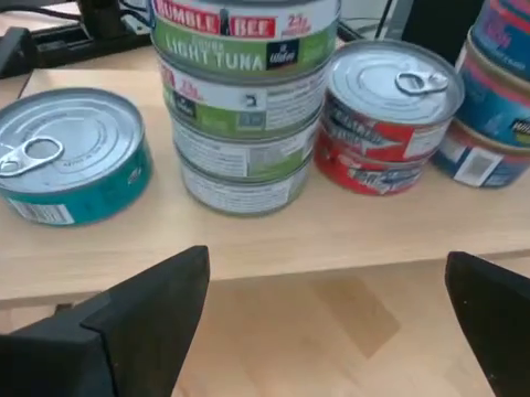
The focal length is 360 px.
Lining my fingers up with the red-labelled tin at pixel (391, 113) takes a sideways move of four centimetres right.
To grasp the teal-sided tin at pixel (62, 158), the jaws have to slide left.
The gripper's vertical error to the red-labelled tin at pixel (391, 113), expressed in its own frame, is three centimetres up.
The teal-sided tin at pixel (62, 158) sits nineteen centimetres from the camera.
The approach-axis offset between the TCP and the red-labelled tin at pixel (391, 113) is ten centimetres.
